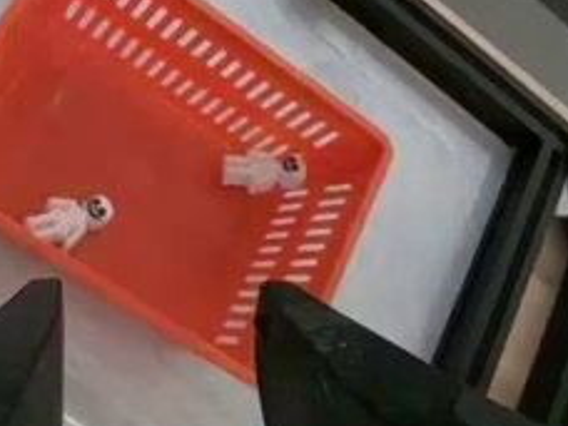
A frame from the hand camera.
Prompt: Is the orange basket near (158, 158) farther from the camera than point (272, 300), or is it the other way around? Reply in plain English.
Response: The orange basket near (158, 158).

Prompt: How far away from the viewer does point (200, 394) sit? Reply in plain English.
Response: Depth: 0.337 m.

Prompt: Which would the camera see as farther away: point (128, 237) or point (277, 33)? Reply in plain English.
Response: The farther one is point (277, 33).

Prompt: Who is nearer to the camera, point (364, 203) or point (1, 220)? Reply in plain English.
Response: Point (1, 220) is in front.

Prompt: What's the depth of point (267, 140) in this frame? Reply in plain English.
Response: The camera is 0.349 m from point (267, 140).

Prompt: What's the straight distance from the orange basket near (158, 158) over to point (200, 394)? Reply in plain English.
Response: The distance is about 0.099 m.

